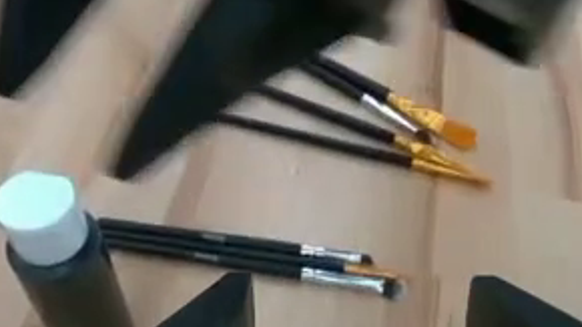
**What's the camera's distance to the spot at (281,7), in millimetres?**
160 mm.

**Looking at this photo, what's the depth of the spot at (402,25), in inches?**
17.8 in.

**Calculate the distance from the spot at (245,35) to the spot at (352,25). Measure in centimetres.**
3.1 cm.

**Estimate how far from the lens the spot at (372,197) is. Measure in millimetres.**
349 mm.

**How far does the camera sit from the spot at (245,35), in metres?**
0.159 m.

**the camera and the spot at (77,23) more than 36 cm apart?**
No.

